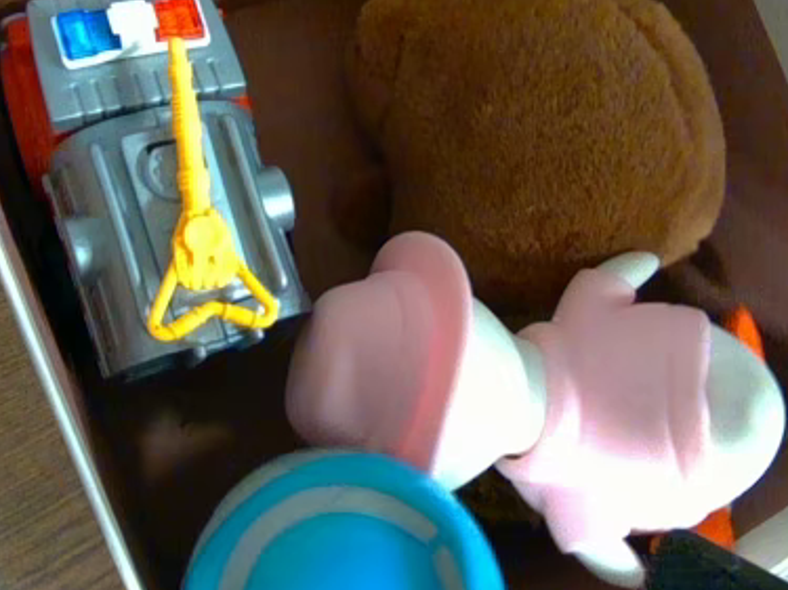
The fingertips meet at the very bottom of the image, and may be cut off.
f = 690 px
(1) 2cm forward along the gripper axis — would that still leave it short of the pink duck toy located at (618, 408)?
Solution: yes
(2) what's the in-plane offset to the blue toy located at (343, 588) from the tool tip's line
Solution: right 0.3cm, down 1.6cm
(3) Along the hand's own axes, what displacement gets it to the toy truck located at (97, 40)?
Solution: left 4.6cm, up 6.4cm, forward 7.5cm
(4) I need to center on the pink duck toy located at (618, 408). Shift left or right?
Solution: right
